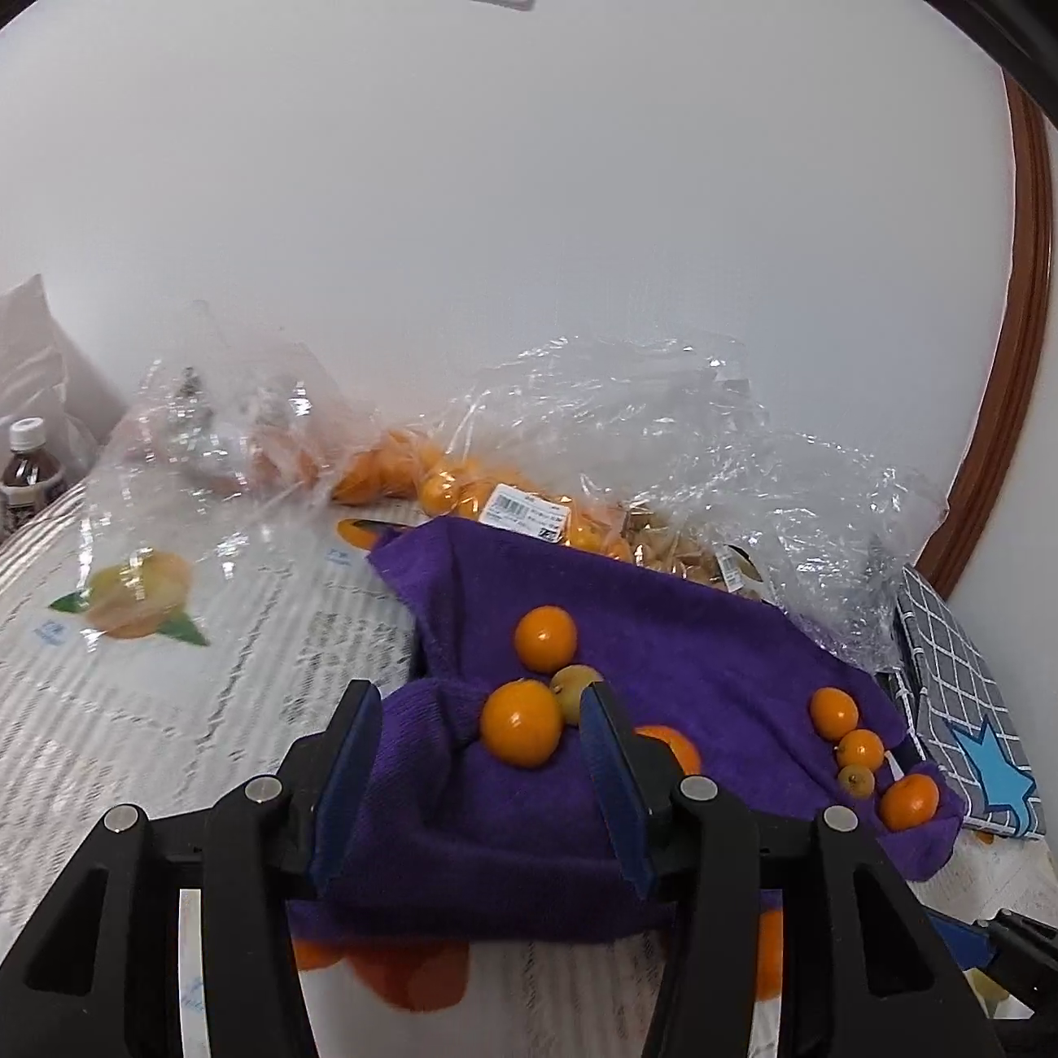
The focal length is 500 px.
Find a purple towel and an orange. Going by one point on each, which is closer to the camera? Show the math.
Purple towel: at (472, 846), depth ≈ 12.5 cm
Orange: at (522, 725), depth ≈ 18.0 cm
Compare the depths: 12.5 < 18.0
Closer: purple towel
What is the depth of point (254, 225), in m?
0.336
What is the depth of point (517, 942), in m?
0.131
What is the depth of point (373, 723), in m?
0.105
